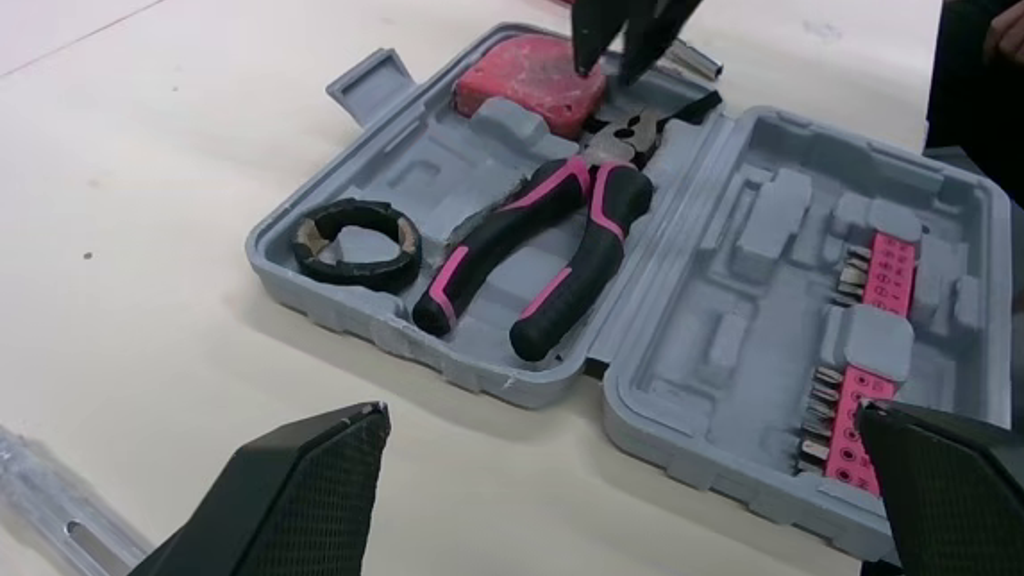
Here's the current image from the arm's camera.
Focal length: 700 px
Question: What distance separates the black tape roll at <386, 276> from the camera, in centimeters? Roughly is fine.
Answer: 24

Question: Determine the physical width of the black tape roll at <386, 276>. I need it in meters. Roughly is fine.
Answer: 0.04

